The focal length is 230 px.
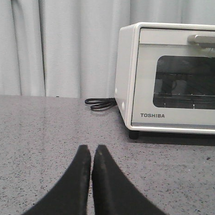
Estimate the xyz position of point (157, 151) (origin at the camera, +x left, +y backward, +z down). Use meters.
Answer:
(-0.084, -0.394, 0.073)

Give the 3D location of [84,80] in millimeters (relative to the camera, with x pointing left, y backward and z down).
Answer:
(71, -691, -83)

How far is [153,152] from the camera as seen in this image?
388 mm

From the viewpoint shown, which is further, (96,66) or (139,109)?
(96,66)

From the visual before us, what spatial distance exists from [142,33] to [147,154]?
0.635 feet

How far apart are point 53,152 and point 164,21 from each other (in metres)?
0.486

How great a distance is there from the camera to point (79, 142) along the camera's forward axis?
40.5 cm

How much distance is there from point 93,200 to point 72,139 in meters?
0.318

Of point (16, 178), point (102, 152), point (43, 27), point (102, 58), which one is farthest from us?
point (102, 58)

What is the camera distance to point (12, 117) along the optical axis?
1.623ft

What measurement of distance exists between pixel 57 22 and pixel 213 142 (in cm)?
48.0

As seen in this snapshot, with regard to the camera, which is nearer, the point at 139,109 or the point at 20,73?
the point at 139,109

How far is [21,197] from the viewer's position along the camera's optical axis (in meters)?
0.265

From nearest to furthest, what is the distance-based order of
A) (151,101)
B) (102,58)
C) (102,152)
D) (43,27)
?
1. (102,152)
2. (151,101)
3. (43,27)
4. (102,58)

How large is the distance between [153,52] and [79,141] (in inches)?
7.81

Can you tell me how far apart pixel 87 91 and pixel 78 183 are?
0.630 m

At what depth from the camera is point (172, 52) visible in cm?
36.9

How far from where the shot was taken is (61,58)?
646mm

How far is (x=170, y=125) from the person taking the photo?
1.284 ft

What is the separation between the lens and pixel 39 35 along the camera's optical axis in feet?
2.052

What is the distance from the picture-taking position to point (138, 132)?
418 mm

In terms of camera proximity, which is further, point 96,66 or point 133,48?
point 96,66

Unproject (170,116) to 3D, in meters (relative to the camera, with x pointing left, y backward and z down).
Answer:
(-0.107, -0.394, 0.015)
